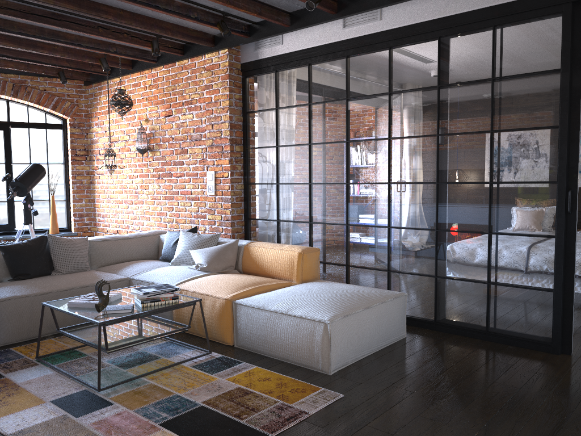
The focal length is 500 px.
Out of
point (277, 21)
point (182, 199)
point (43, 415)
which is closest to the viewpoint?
point (43, 415)

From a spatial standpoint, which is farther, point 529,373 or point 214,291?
point 214,291

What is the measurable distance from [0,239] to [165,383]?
4.74 meters

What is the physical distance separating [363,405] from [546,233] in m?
1.82

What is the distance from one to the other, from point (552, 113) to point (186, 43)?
3784 mm

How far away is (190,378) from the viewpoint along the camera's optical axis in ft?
10.2

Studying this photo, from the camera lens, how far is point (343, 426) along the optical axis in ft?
8.19

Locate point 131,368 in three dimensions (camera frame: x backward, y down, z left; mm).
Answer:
(-3278, 957, 1033)

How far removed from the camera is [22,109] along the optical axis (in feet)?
130

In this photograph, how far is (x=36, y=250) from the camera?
14.5ft

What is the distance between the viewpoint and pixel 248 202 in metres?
5.39

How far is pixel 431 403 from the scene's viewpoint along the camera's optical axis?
2.74 m

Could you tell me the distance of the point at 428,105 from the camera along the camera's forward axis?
3990 millimetres

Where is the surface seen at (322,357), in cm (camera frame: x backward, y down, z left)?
(-316, 86, -20)

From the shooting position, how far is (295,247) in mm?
4385

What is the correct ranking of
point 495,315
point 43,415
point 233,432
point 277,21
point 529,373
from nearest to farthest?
point 233,432 < point 43,415 < point 529,373 < point 495,315 < point 277,21

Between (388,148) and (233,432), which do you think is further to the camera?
(388,148)

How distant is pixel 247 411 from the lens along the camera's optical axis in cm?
265

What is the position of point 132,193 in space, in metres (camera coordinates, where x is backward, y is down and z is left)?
(-6.48, -0.35, 2.04)

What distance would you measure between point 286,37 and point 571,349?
3584mm

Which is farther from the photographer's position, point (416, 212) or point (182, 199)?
point (182, 199)

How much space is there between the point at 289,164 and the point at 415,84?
1472mm

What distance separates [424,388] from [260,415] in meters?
1.00
